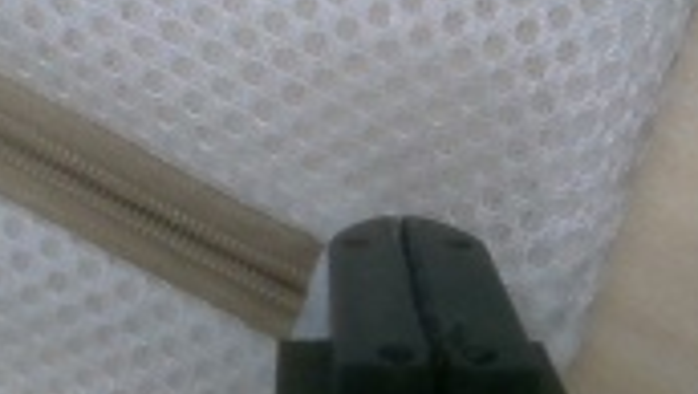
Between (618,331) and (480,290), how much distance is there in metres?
0.041

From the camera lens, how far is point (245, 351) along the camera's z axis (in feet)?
0.341

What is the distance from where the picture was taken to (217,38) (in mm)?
119

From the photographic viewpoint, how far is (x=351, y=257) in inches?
3.54

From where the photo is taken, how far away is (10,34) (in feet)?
0.419

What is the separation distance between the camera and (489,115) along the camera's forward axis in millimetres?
98

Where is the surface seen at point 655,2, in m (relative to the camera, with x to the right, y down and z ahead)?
(0.040, -0.026, 0.119)

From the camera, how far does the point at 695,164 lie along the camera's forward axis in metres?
0.121

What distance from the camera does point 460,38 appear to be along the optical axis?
10.0 cm

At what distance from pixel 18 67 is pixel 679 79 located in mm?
94

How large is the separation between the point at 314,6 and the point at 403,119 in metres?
0.021

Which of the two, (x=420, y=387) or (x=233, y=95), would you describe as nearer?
(x=420, y=387)

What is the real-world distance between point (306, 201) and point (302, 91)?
0.013 meters

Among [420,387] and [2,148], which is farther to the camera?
[2,148]

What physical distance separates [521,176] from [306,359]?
0.119 feet

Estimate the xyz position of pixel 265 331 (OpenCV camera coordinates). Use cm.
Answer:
(-1.0, 1.6, 10.5)

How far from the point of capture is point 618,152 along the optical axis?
4.68 inches

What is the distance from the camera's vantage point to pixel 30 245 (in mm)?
125

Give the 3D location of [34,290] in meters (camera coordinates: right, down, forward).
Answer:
(-0.045, 0.013, 0.125)

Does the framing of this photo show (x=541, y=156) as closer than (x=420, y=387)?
No

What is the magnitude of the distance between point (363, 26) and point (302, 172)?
0.018 metres
